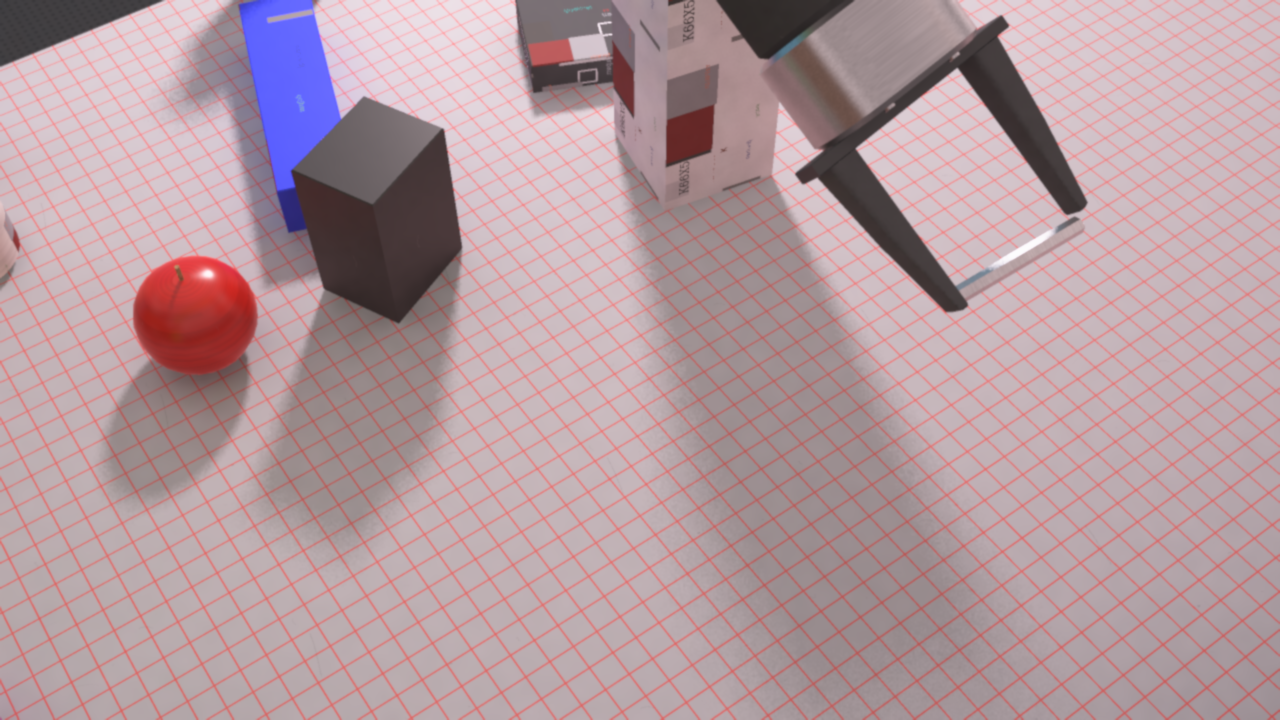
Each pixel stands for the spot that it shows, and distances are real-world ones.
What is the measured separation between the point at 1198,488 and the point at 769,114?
0.318 m

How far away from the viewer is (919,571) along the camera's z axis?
28.65 inches

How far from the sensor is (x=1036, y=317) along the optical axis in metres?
0.826

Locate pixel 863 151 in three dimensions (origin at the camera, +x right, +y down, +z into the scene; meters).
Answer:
(0.141, -0.131, 0.908)

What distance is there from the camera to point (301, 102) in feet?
2.899

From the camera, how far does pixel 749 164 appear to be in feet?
2.880

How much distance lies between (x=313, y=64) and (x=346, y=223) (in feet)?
0.590

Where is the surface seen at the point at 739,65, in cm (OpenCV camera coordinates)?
(5.6, -16.5, 80.8)

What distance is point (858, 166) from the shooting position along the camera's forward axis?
55.7 cm

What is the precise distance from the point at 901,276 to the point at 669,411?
168 mm

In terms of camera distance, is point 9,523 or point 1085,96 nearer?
point 9,523

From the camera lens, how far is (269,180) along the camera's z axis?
894 millimetres

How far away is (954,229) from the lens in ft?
2.846

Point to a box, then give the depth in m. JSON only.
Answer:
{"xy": [379, 207], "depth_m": 0.753}

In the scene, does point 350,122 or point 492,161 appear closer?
point 350,122

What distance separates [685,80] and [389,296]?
0.204m

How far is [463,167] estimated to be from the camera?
90.0cm
